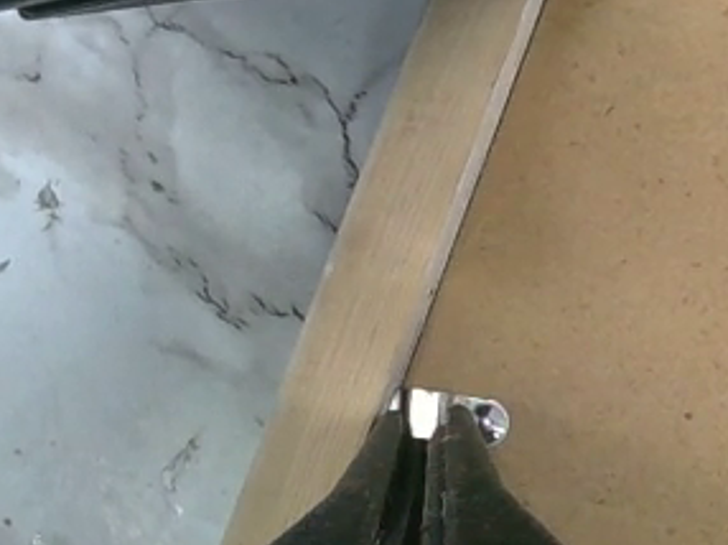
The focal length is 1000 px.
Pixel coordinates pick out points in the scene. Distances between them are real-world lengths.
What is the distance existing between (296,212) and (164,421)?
4.2 cm

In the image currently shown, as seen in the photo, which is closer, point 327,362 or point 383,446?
point 383,446

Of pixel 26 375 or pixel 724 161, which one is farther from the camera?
pixel 26 375

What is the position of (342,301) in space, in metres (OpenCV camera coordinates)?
(-0.003, 0.005, 0.153)

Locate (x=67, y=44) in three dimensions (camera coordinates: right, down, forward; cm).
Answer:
(-5.4, -4.2, 19.2)

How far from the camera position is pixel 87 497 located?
0.17 meters

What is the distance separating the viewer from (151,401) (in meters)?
0.17

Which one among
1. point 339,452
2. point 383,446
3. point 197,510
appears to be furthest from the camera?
point 197,510

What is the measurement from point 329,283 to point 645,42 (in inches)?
2.54

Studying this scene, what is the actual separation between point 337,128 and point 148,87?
0.04 m

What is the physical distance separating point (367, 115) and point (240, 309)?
40 millimetres

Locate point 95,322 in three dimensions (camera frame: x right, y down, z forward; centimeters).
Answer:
(-4.6, 0.9, 18.0)

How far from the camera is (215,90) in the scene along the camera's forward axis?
0.18m

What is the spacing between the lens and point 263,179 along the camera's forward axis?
17.8 centimetres

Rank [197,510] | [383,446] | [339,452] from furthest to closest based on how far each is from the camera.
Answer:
[197,510]
[339,452]
[383,446]

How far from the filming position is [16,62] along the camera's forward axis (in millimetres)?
193

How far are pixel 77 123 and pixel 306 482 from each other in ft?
0.27

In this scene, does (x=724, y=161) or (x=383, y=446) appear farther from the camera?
(x=724, y=161)

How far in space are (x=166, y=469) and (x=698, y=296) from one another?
0.302 feet

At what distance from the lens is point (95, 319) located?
18.0 centimetres

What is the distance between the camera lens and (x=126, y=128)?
0.609 feet

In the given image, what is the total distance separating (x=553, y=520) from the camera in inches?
5.97

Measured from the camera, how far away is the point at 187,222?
7.06 inches
